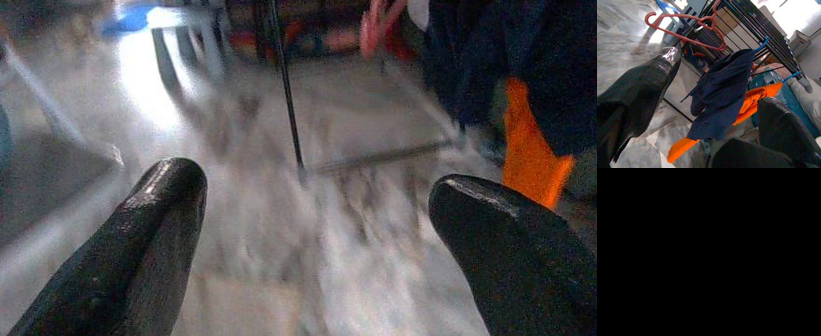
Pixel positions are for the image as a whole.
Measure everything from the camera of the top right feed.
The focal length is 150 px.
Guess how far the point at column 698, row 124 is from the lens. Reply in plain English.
Its depth is about 50.6 cm.

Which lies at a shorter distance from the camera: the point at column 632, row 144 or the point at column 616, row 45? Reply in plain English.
The point at column 632, row 144 is closer.

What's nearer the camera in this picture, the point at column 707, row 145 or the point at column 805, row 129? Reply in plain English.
That would be the point at column 805, row 129.

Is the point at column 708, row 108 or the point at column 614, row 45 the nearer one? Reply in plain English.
It's the point at column 708, row 108.

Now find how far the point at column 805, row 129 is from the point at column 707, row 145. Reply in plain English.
Roughly 108.9 cm.

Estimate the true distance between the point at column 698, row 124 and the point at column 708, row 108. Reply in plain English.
Approximately 6.1 cm.

